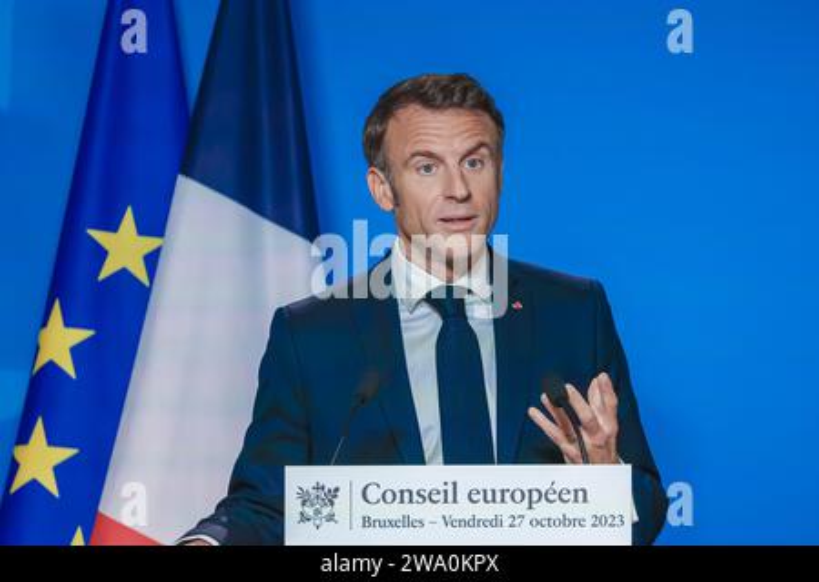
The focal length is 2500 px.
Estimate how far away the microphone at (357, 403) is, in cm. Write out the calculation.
Opposite edges: (376, 369), (332, 464)
Real size parallel to the image plane ≈ 27.0 cm
Apparent size = √((376 − 332)² + (464 − 369)²) = 105 px
Distance = focal length × real size ÷ apparent size = 2500 × 27.0 ÷ 105 = 642.9 cm
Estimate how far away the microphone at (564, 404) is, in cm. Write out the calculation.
Opposite edges: (544, 381), (588, 462)
Real size parallel to the image plane ≈ 24.3 cm
Apparent size = √((588 − 544)² + (462 − 381)²) = 92 px
Distance = focal length × real size ÷ apparent size = 2500 × 24.3 ÷ 92 = 660.3 cm
